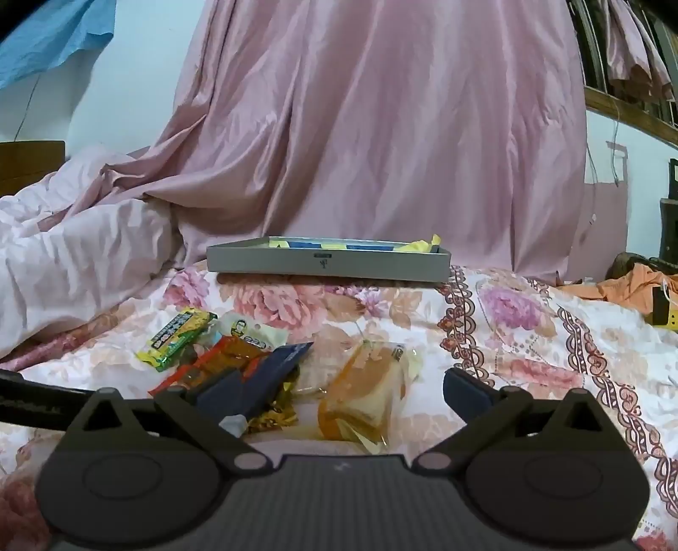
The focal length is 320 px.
Q1. So how far away from us is the spot at pixel (x=555, y=183) in this picture? I need it in mm. Format: JSON
A1. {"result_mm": 587}

Q2. Work out how far the spot at pixel (x=494, y=363) is from the spot at pixel (x=180, y=381). I need it in mm. Format: JSON
A2. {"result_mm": 341}

Q3. If you measured straight from the spot at pixel (x=555, y=183) to the spot at pixel (x=468, y=80) with a ruler, what would you get? I need it in mm. Format: JSON
A3. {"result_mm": 317}

Q4. I'd like the distance from the camera to the spot at pixel (x=263, y=255). I need it in mm. Format: JSON
A4. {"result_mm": 405}

Q5. Camera-to-spot at pixel (x=468, y=80) range? I need it in mm. Format: JSON
A5. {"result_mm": 554}

Q6. Estimate how far from the lens the spot at pixel (x=180, y=381) is. I need it in mm. Format: JSON
A6. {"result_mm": 270}

Q7. Which one is closer to the lens, the spot at pixel (x=494, y=363) or the spot at pixel (x=268, y=114), in this image? Format: JSON
A7. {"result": "spot at pixel (x=494, y=363)"}

